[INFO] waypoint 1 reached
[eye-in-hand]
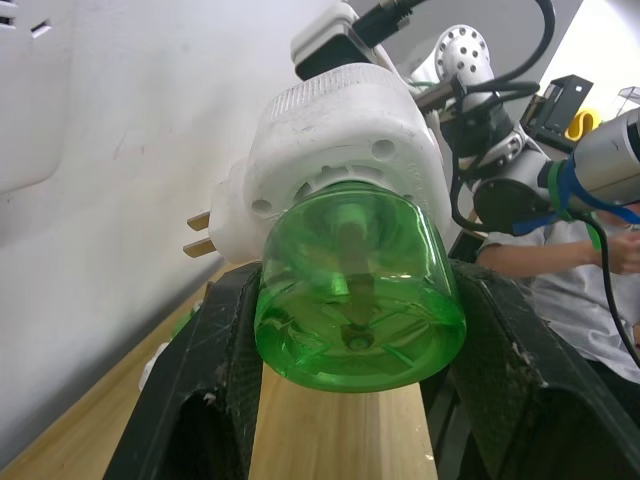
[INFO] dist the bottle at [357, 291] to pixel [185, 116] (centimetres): 29
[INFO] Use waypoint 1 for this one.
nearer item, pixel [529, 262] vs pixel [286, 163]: pixel [286, 163]
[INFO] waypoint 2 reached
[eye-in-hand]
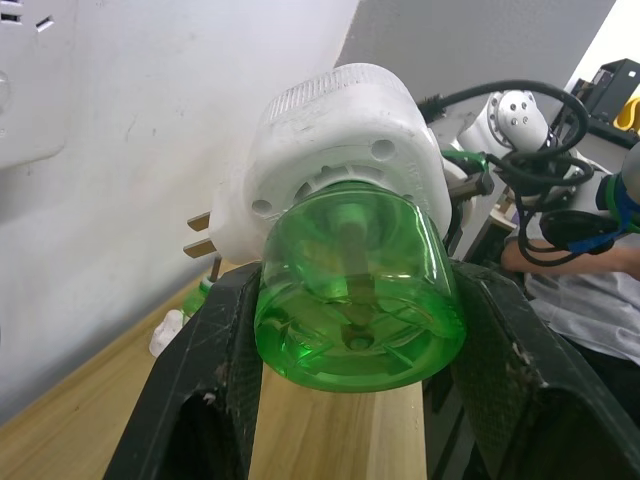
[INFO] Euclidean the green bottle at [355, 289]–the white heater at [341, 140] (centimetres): 4
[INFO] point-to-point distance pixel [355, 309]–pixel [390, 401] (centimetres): 32
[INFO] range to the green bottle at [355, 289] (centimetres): 7
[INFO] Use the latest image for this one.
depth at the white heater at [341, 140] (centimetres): 9
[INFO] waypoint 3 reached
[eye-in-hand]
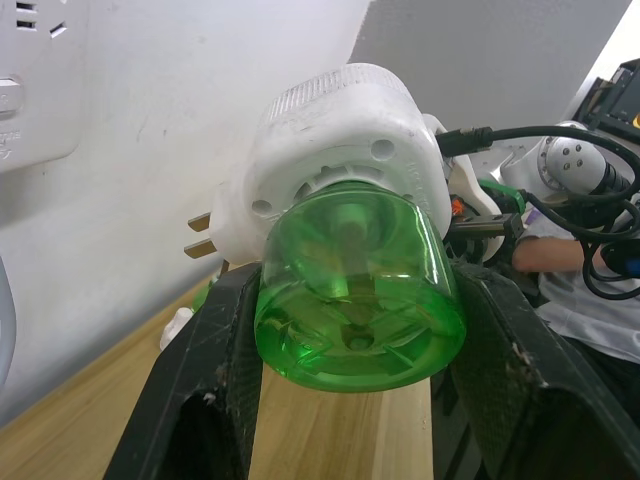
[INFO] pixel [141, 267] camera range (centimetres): 36
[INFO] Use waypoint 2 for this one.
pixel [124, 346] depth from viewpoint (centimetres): 32
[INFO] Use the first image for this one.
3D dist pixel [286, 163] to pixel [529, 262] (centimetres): 93
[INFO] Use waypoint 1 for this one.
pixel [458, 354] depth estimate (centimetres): 8
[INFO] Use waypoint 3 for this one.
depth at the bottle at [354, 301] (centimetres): 7
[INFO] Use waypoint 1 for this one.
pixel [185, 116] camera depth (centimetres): 32
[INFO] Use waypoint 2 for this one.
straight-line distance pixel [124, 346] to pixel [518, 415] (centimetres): 33
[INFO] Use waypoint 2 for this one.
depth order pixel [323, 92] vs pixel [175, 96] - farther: pixel [175, 96]
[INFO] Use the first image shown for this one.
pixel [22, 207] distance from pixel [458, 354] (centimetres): 21
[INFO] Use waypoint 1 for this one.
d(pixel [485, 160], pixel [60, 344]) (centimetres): 35
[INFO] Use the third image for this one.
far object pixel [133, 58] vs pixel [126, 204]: pixel [126, 204]
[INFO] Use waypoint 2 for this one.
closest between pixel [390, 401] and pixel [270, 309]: pixel [270, 309]
